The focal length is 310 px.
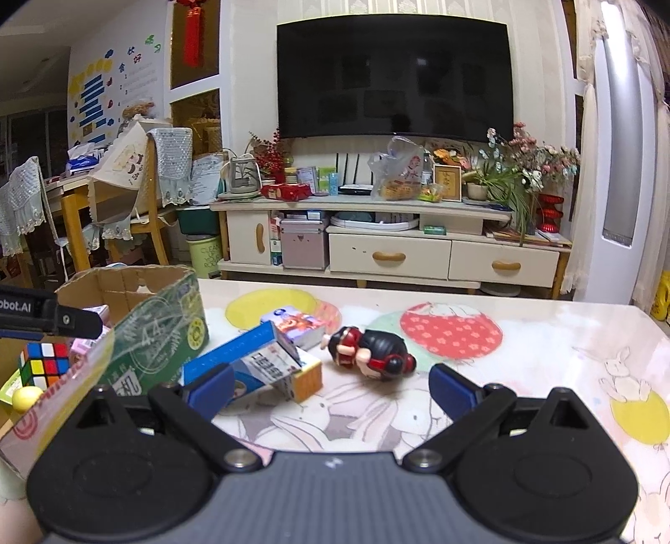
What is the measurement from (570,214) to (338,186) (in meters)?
1.26

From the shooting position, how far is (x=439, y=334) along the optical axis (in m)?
0.39

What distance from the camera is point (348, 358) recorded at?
1.049 feet

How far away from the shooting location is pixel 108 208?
53.30 inches

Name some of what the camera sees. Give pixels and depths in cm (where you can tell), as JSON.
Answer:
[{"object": "cube", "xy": [44, 368]}, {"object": "blue carton", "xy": [247, 364], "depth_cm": 25.4}]

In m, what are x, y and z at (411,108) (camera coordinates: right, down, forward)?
(0.369, -0.903, 1.289)

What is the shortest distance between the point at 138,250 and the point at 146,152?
32.03 inches

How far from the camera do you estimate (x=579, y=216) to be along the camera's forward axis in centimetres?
106.7

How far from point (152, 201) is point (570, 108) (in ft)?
7.42

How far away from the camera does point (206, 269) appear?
1670mm

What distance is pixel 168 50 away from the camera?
1.36 meters

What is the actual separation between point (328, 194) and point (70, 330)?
1430mm

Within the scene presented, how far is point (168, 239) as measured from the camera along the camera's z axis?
1878 mm

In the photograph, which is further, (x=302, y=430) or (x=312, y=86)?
(x=312, y=86)

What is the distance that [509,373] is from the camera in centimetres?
31.1

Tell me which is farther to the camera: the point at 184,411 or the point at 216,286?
the point at 216,286

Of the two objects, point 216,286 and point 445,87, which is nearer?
point 216,286

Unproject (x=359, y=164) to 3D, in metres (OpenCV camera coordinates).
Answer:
(0.129, -0.671, 1.513)
